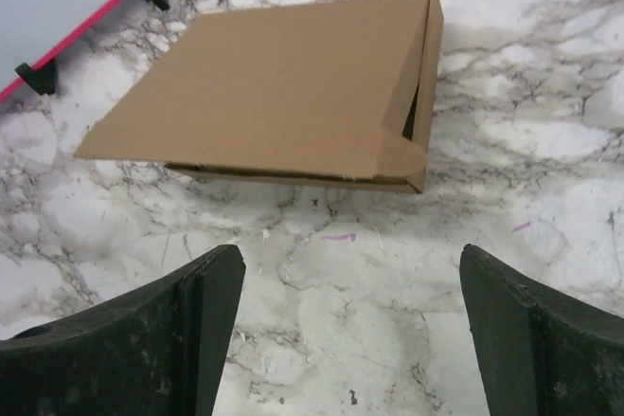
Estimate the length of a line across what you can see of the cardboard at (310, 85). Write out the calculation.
Physical size ~ 20.0 cm
Edges: (147, 73), (433, 94)
Size in pixels = sqrt((433 - 147)**2 + (94 - 73)**2) = 287 px
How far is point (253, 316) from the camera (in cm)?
30.5
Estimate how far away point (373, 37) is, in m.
0.252
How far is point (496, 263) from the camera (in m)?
0.120
